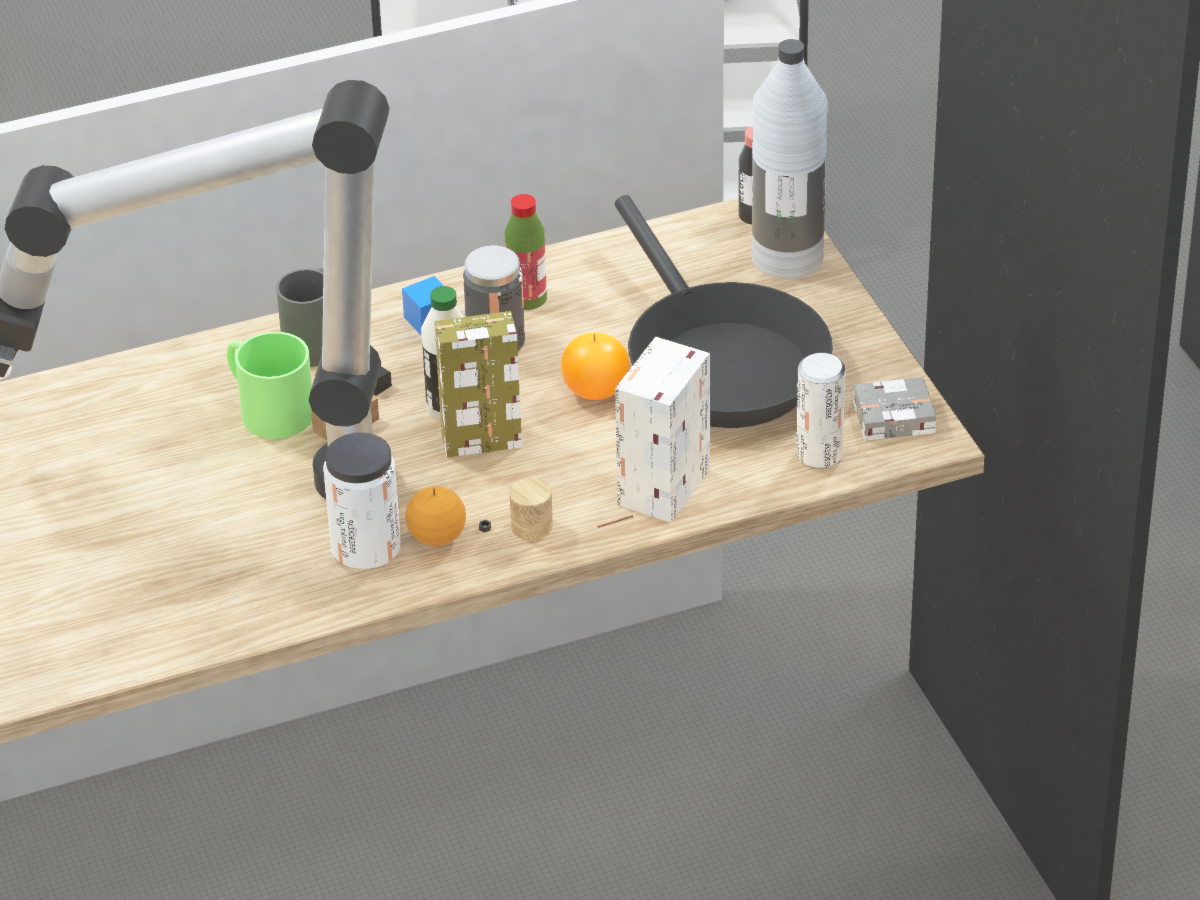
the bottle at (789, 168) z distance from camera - 4.30 metres
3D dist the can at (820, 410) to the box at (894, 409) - 0.13 metres
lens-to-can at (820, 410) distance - 4.08 metres
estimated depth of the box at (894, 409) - 4.18 metres
